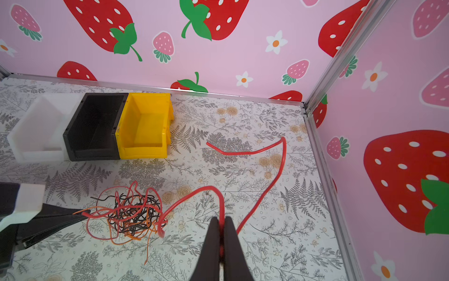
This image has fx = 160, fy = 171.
Tell me whether the yellow bin at <142, 133> has to head closer to the camera or farther from the camera to reach the strawberry at <406, 159>.
a. closer b. farther
Answer: a.
Which side of the image would the translucent white bin at <35, 138> move toward on its way to the strawberry at <406, 159>, the left or the right?
a. left b. right
Answer: b.
Compared to the yellow bin at <142, 133>, is the strawberry at <406, 159> more to the left or to the right in this photo?
a. right b. left
Answer: a.
Direction check: does moving the strawberry at <406, 159> to the black bin at <89, 134> mean going left or right in the image?
a. left b. right
Answer: a.
